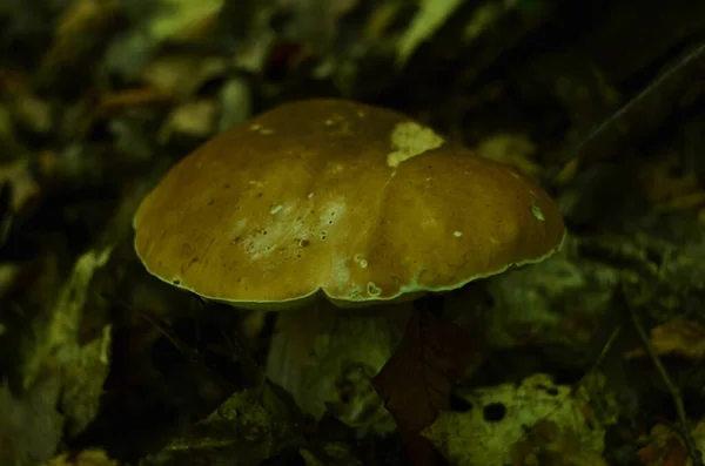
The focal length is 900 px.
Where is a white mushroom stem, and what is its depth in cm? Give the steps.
Location: (336, 358)
Edges: (272, 380), (402, 333)
Apparent span = √((402 − 272)² + (380 − 333)²) = 138 px
True span ≈ 4.8 cm
Depth = focal length × true span / apparent span = 900 × 4.8 / 138 = 31.3 cm
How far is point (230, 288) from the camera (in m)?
0.26
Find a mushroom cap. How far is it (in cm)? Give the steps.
Location: (338, 211)
Edges: (134, 218), (557, 208)
Apparent span = √((557 − 134)² + (218 − 208)²) = 423 px
True span ≈ 12.8 cm
Depth = focal length × true span / apparent span = 900 × 12.8 / 423 = 27.2 cm
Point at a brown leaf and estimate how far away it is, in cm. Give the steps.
Location: (423, 370)
Edges: (397, 424), (447, 322)
Apparent span = √((447 − 397)² + (424 − 322)²) = 114 px
True span ≈ 3.5 cm
Depth = focal length × true span / apparent span = 900 × 3.5 / 114 = 27.6 cm
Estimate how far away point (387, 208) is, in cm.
26.7
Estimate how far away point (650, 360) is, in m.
0.32
